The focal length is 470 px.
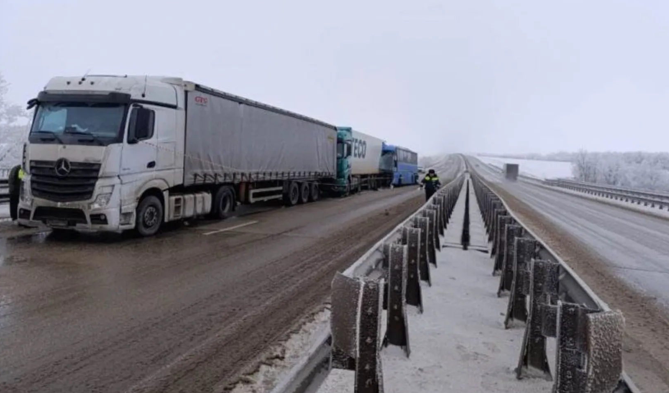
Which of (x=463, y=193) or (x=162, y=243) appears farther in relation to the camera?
(x=463, y=193)

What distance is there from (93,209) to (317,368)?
8185 millimetres

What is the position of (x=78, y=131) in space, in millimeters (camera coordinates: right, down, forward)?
(-5331, -1362, 9695)

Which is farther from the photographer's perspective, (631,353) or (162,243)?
(162,243)

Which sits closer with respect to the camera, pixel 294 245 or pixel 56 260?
pixel 56 260

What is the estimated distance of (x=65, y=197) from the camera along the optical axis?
945 centimetres

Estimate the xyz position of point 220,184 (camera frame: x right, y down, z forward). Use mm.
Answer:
(-3530, -362, 14458)

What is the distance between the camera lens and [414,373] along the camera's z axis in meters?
3.61

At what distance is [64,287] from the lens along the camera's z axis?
20.8ft

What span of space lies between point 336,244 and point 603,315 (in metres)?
8.30

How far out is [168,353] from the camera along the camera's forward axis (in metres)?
4.37

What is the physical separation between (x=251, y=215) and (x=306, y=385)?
44.1ft

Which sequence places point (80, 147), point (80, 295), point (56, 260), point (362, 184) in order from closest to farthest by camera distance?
point (80, 295), point (56, 260), point (80, 147), point (362, 184)

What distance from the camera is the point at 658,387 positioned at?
3918 mm

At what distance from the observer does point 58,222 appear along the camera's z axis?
9680 millimetres

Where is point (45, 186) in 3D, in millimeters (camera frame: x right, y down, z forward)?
(-5909, -205, 9539)

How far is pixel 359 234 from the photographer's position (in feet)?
39.0

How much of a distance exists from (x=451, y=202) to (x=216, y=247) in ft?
27.9

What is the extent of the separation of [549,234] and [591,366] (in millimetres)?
12263

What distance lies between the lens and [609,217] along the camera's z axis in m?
20.8

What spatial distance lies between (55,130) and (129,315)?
622 cm

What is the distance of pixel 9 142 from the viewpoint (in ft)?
134

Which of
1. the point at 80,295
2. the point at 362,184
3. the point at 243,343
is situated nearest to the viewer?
the point at 243,343
